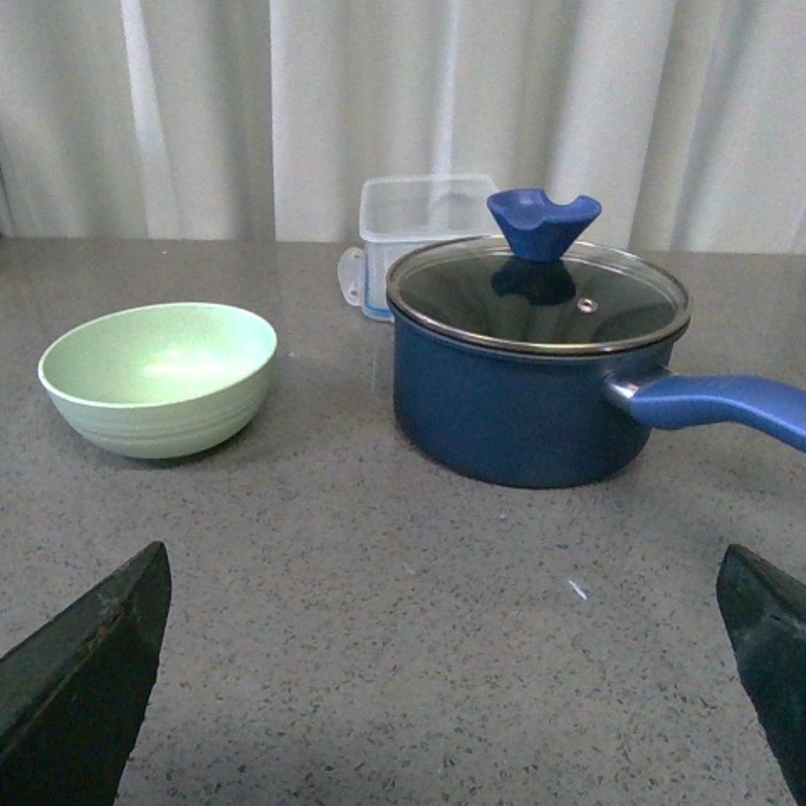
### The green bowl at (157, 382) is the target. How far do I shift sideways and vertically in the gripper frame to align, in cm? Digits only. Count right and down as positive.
-15.2, 13.3

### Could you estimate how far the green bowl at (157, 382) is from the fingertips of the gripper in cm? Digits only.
37.1

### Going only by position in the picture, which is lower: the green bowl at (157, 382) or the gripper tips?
the gripper tips

